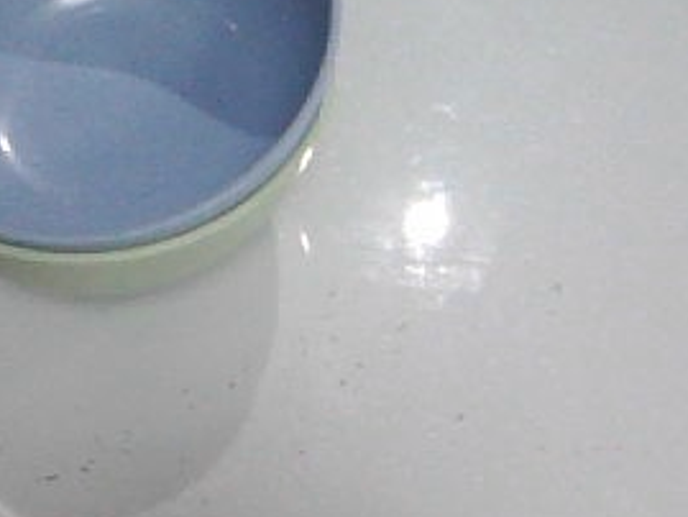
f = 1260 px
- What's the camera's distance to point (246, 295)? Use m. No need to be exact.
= 0.37
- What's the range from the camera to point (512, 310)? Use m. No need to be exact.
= 0.38
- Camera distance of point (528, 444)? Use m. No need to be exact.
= 0.36
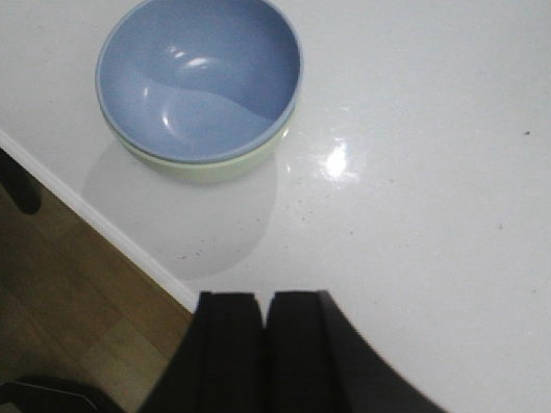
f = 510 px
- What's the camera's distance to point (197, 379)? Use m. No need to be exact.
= 0.09
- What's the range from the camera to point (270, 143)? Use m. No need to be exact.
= 0.32
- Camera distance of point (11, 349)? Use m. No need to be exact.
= 1.08
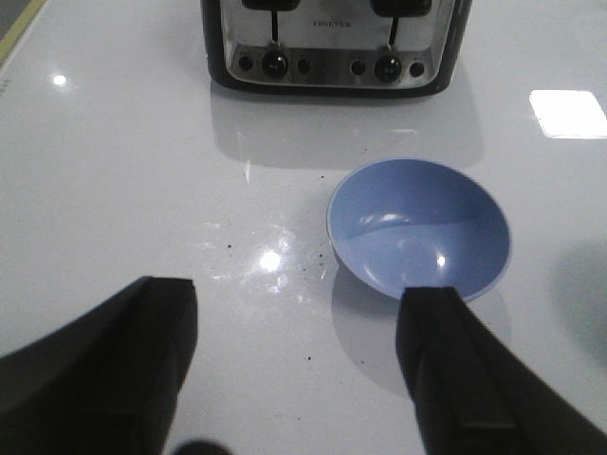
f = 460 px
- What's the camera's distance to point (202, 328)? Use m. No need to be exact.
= 0.35
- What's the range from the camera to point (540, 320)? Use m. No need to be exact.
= 0.36
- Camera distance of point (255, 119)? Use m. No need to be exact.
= 0.50
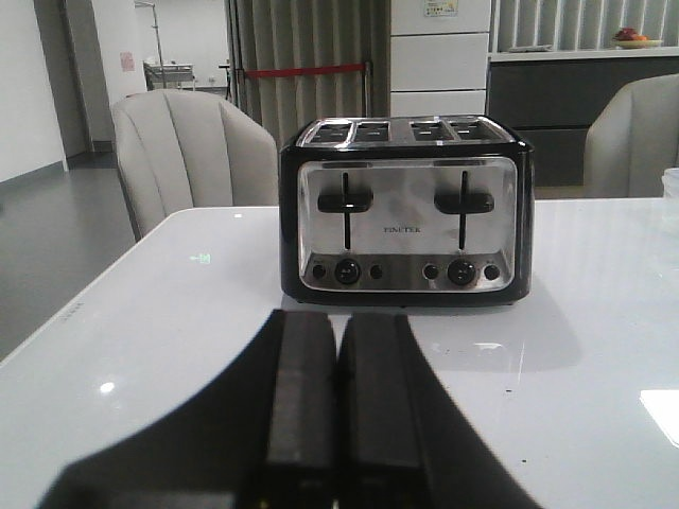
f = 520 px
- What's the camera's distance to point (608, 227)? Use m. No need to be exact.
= 0.78
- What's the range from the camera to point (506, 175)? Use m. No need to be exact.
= 0.49
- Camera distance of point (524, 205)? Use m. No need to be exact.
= 0.50
